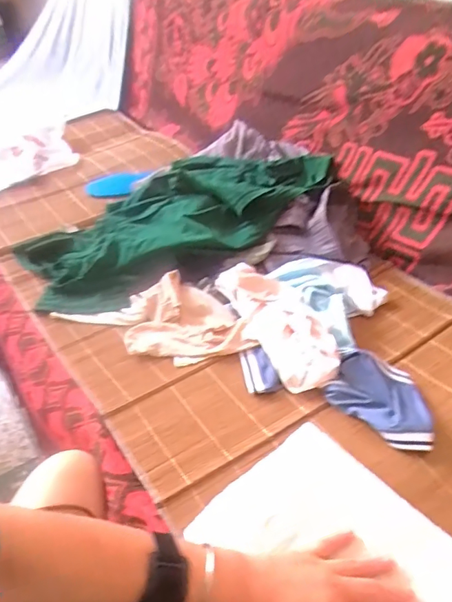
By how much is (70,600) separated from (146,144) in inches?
46.19

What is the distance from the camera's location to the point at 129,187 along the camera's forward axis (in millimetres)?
1090

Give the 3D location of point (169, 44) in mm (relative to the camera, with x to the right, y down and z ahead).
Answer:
(-146, -641, 1218)

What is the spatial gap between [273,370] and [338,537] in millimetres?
256

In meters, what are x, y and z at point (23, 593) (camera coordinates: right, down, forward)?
(-0.143, 0.207, 0.300)

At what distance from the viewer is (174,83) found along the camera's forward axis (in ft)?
4.155

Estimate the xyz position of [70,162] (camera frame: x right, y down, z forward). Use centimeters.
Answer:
(-41.0, -35.9, 121.8)

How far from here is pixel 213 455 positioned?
573 mm

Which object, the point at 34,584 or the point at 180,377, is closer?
the point at 34,584

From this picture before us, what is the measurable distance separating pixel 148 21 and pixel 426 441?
1201 millimetres

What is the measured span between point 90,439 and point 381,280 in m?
0.559

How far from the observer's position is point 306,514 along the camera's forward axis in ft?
1.595

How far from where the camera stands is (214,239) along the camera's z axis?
2.852ft

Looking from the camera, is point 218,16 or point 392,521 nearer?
point 392,521

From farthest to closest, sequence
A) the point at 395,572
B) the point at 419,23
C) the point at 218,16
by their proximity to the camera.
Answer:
the point at 218,16
the point at 419,23
the point at 395,572

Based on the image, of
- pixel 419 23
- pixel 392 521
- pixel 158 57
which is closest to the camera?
pixel 392 521

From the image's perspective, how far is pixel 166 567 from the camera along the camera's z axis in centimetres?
35.5

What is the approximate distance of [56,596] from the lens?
31.0 cm

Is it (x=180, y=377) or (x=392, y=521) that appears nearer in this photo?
(x=392, y=521)

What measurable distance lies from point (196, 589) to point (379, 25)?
2.849 feet

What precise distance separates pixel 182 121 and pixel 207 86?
13.9 cm

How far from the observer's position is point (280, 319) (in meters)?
0.725

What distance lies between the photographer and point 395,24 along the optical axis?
79.8cm
